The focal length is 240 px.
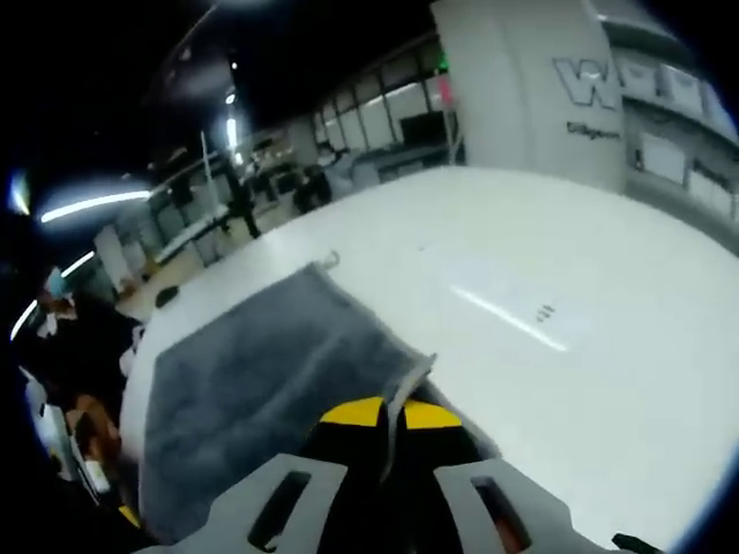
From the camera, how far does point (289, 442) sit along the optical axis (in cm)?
14.3

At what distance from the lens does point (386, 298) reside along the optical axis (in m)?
0.28

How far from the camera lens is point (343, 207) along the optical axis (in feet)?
2.20

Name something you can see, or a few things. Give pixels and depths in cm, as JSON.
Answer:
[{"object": "towel", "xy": [260, 387], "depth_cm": 19.2}, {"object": "glossy table", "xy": [554, 312], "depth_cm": 19.5}]

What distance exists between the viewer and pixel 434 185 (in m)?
0.66

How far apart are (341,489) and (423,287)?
24.3 centimetres

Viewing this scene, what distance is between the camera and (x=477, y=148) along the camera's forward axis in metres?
2.14

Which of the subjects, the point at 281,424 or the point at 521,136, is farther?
the point at 521,136

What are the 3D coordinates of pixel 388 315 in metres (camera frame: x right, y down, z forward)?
(0.004, 0.030, 0.253)

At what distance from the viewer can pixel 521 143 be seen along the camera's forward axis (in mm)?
1774

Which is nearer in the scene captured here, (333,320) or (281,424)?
(281,424)

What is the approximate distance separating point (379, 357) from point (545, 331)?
149 mm

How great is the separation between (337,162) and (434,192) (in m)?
2.16

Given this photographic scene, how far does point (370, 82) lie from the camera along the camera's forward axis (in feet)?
11.17

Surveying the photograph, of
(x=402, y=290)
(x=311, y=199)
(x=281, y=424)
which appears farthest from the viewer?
(x=311, y=199)

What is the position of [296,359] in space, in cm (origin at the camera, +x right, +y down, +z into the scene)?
(-8.3, 6.8, 21.3)

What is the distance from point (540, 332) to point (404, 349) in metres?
0.12

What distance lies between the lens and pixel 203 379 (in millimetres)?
216
